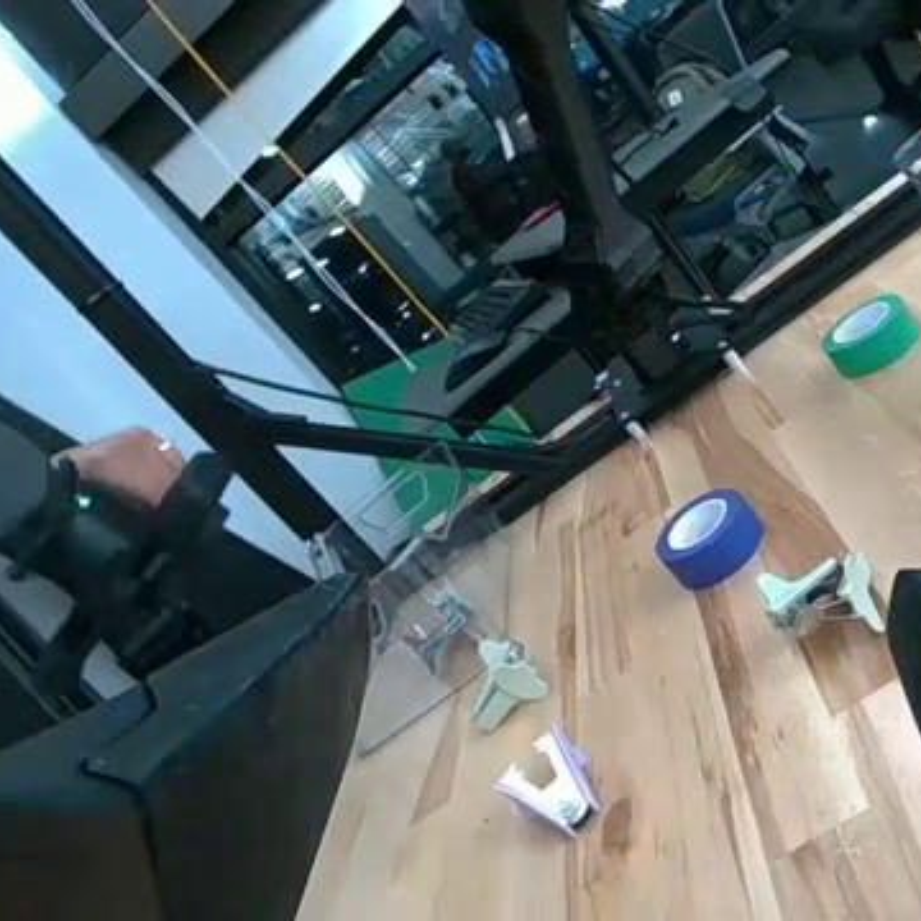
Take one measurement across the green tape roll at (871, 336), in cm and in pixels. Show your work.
True span ≈ 5.5 cm
Opposite edges: (833, 357), (911, 318)
Apparent span = √((911 - 833)² + (357 - 318)²) = 87 px
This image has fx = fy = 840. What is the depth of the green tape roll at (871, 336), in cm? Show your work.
Distance from the camera = focal length · true span / apparent span = 840 · 5.5 / 87 = 53.1 cm
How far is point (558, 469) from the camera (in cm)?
79.3
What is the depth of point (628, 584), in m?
0.553
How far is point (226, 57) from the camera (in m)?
3.303
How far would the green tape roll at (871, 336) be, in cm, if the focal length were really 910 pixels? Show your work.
Distance from the camera = focal length · true span / apparent span = 910 · 5.5 / 87 = 57.5 cm
